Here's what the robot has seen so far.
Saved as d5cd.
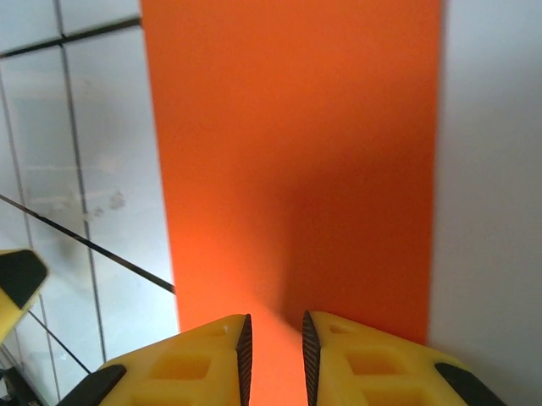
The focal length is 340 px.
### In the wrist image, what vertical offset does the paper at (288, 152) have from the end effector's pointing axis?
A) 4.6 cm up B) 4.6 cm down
A) 4.6 cm up

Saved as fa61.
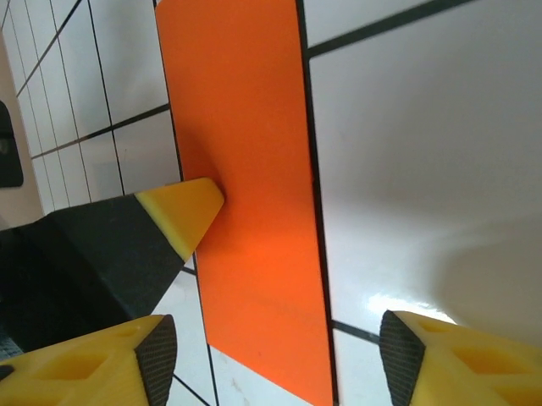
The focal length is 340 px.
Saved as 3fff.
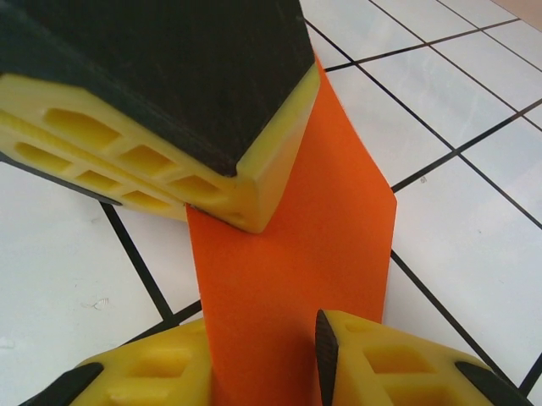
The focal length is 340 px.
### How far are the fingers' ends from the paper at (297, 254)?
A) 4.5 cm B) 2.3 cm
B) 2.3 cm

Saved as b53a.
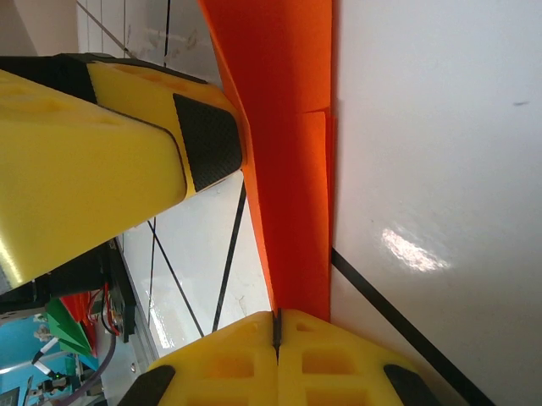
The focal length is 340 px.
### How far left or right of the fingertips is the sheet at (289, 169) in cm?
0.3 cm right

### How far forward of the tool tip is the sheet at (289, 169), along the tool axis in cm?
1.5 cm

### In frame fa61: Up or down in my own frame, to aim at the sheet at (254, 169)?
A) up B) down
A) up

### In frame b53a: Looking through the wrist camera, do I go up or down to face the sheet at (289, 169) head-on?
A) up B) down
A) up

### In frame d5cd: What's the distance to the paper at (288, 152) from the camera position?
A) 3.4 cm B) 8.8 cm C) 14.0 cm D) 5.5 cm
B) 8.8 cm

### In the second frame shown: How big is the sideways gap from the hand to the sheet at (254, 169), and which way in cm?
0.9 cm left

